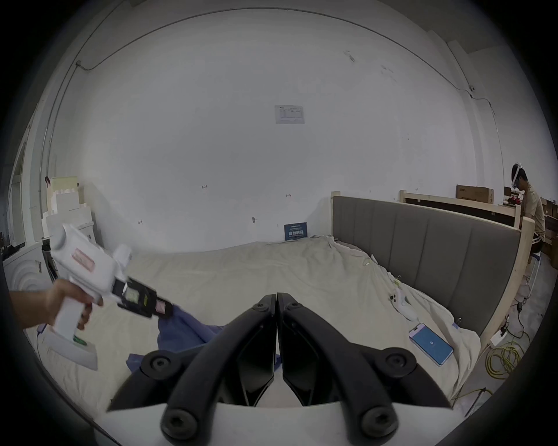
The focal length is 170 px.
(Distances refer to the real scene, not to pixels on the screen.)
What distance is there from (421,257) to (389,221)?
0.698 feet

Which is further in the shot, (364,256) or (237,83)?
(237,83)

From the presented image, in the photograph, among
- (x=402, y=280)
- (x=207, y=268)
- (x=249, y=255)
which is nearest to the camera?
(x=402, y=280)

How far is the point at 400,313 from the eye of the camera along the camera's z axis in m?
0.367

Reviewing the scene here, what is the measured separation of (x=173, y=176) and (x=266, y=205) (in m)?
0.749

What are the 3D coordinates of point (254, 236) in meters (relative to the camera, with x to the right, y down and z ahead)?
(-0.189, 0.101, 1.230)

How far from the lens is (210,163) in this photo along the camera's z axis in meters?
1.082

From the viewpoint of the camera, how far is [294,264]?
0.785 meters

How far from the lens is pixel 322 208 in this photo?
49.87 inches

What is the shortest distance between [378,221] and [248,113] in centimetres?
112.2

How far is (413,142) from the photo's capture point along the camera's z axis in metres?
1.276

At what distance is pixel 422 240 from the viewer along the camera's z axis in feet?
1.341

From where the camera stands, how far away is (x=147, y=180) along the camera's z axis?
1.018m

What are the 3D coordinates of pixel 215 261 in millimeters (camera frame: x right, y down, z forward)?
(-379, 225, 914)

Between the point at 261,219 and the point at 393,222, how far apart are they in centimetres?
88.1

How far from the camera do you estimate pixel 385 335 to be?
315 millimetres

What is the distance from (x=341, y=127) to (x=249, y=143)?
76.5 centimetres

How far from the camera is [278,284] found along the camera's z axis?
2.080ft

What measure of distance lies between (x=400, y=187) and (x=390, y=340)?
1.554 meters

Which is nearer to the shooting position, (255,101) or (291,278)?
(291,278)

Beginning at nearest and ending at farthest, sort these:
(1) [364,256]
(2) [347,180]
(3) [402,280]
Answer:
(3) [402,280]
(1) [364,256]
(2) [347,180]

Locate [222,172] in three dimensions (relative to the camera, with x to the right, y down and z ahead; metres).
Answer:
(-0.411, -0.367, 1.107)

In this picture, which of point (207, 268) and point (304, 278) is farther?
point (207, 268)
